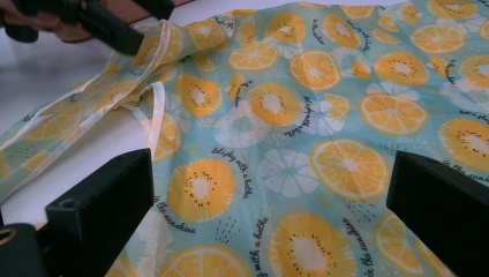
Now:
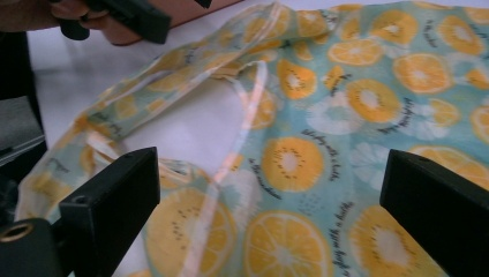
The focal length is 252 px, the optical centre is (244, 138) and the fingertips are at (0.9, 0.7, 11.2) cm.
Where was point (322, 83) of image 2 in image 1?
[226, 94]
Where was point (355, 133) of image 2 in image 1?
[262, 141]
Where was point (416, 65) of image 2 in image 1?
[310, 62]
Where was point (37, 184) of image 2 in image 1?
out of view
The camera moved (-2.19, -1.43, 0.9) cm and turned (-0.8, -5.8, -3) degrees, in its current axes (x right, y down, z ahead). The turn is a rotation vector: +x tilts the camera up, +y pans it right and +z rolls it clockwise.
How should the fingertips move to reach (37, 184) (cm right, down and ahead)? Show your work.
In image 1: out of view, so can't triangulate
Depth ≈ 17.4 cm
Right of the camera ≈ -14.5 cm
Down from the camera ≈ 3.2 cm
From the fingertips = (right, down, depth) − fingertips = (-14.5, 3.2, 17.4) − (0.9, 0.7, 11.2) = (-15.4, 2.5, 6.2) cm
If I closed now, would that point be between the fingertips? no
